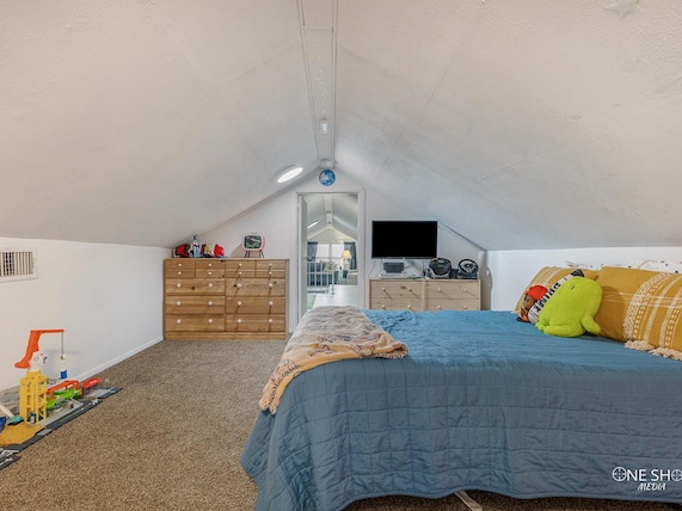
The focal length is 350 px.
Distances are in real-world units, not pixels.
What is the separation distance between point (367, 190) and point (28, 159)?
368cm

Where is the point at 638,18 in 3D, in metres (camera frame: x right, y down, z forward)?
(0.87, -0.70, 1.07)

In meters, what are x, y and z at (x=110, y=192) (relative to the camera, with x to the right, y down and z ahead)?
(-1.63, -0.44, 2.39)

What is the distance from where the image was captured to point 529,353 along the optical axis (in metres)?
1.64

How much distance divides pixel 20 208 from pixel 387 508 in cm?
255

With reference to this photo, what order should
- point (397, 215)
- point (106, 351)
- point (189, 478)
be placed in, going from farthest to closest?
point (397, 215) → point (106, 351) → point (189, 478)

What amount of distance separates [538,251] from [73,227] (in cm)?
403

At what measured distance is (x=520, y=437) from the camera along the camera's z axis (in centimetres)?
139

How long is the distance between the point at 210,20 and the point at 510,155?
1784mm

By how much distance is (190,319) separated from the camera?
167 inches

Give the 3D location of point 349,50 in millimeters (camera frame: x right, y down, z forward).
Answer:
(42, -1132, 1931)

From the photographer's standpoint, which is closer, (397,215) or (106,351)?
(106,351)

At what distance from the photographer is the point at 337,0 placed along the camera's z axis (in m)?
1.56

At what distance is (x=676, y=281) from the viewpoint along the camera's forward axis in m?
1.76

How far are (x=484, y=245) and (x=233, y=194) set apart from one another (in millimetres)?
3089

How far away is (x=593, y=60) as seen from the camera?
1.27 meters

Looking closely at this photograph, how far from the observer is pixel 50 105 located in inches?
56.4

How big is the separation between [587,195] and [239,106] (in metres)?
2.23

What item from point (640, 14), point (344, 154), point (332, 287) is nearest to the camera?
point (640, 14)

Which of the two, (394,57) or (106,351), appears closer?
(394,57)

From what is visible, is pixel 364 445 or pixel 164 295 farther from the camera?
pixel 164 295

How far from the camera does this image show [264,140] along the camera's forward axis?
2975 mm

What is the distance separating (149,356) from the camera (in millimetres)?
3541
